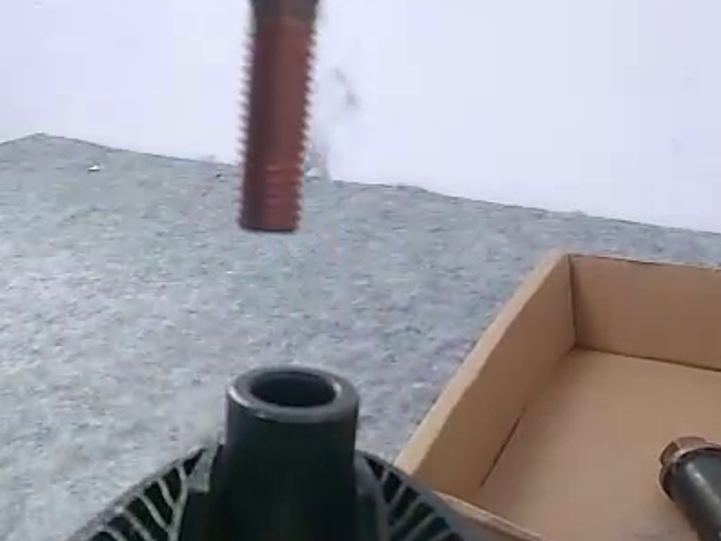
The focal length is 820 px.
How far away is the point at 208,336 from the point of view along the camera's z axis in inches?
14.11

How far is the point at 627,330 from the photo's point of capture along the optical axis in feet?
1.02

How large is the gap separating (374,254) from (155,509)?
0.33m

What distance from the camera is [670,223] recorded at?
0.43 meters

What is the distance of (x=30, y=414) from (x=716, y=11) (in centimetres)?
34.7

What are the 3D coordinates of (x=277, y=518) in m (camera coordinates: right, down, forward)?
(-0.011, 0.034, 0.110)

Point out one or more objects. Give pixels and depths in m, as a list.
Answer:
- dark sleeve (292, 427): 0.106 m

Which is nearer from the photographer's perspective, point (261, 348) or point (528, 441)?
point (528, 441)

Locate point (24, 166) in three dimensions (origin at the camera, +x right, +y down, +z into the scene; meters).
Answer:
(-0.253, -0.078, 0.615)

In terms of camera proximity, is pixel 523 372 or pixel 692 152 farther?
pixel 692 152

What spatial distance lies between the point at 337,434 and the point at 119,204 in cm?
44.9

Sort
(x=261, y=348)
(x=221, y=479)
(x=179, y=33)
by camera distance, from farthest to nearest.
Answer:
(x=179, y=33) → (x=261, y=348) → (x=221, y=479)

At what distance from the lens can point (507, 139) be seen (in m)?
0.47

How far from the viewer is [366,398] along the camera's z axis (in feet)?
1.00

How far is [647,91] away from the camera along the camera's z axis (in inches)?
16.45

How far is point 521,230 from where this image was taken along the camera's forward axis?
1.453 feet

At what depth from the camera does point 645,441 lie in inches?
10.58

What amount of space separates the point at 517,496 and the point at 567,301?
0.09 m
